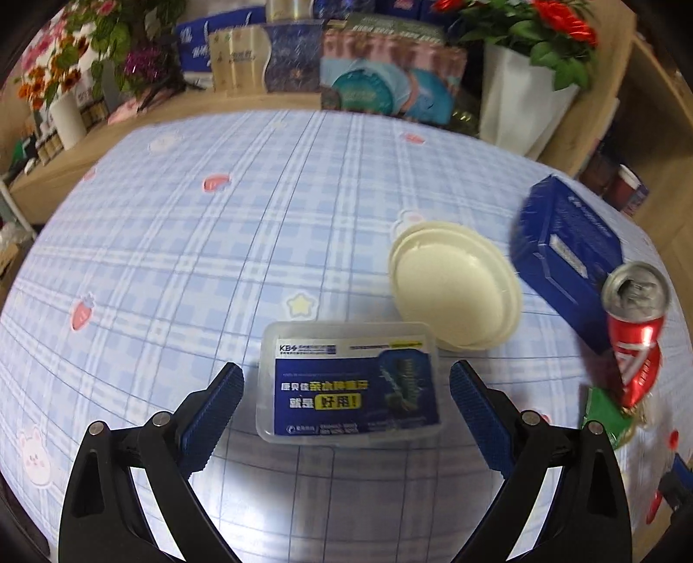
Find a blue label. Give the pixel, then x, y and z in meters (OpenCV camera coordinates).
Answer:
(349, 386), at (0.002, 0.039, 0.100)

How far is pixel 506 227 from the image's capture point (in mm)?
206

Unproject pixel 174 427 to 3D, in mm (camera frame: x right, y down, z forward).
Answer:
(-52, 42, 61)

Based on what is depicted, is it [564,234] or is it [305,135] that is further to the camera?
[305,135]

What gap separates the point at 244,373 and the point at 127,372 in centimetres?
7.9

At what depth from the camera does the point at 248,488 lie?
93 millimetres

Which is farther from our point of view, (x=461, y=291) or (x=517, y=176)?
(x=517, y=176)

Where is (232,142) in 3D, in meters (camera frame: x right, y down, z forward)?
(-0.125, -0.163, 0.248)

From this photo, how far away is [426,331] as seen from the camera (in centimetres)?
11.6

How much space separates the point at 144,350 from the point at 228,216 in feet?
0.37

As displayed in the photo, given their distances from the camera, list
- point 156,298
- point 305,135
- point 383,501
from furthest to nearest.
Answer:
point 305,135
point 156,298
point 383,501

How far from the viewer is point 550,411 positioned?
120mm

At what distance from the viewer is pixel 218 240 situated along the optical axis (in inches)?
6.67

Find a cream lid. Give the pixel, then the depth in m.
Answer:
[455,284], 0.163 m

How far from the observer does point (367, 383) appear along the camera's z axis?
0.333ft

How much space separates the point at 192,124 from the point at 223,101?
8.10 inches

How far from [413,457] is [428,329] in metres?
0.07

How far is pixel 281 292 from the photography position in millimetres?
152

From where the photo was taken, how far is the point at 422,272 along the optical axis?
6.54 inches
